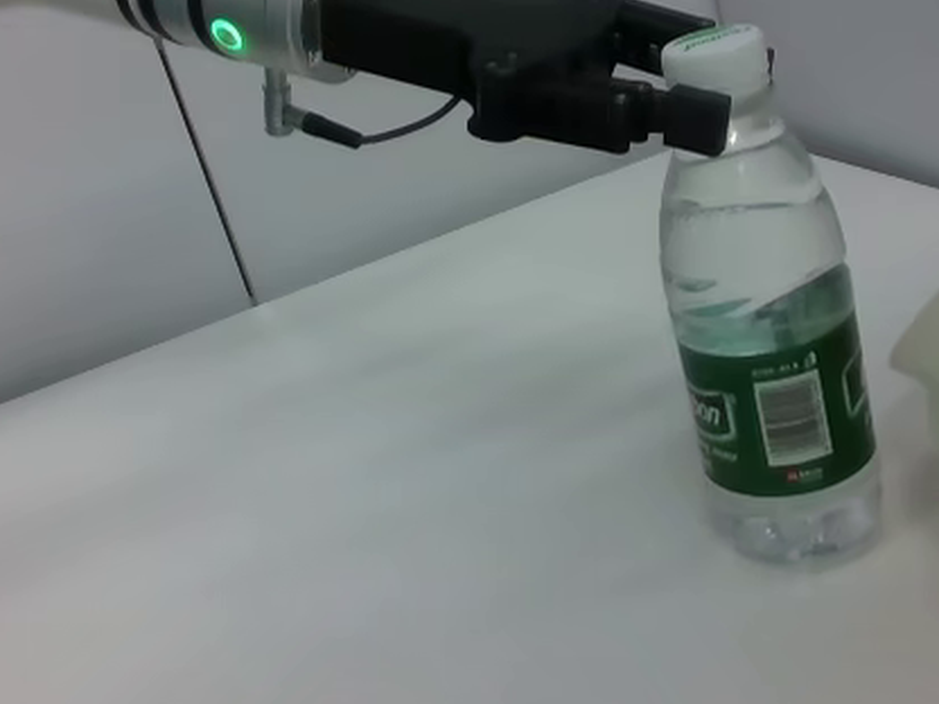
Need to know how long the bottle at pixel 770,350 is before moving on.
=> About 179 mm
